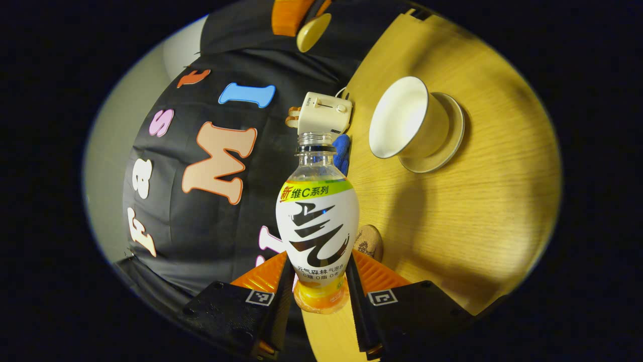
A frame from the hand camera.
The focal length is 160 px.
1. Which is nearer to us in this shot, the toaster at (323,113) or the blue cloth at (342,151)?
the blue cloth
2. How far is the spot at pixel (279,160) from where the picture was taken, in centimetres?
68.3 centimetres
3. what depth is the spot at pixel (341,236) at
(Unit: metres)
0.091 metres
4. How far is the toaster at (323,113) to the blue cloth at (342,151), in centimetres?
16.9 centimetres
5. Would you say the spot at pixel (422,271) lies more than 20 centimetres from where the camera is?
no
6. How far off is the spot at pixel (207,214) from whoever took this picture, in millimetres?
585 millimetres
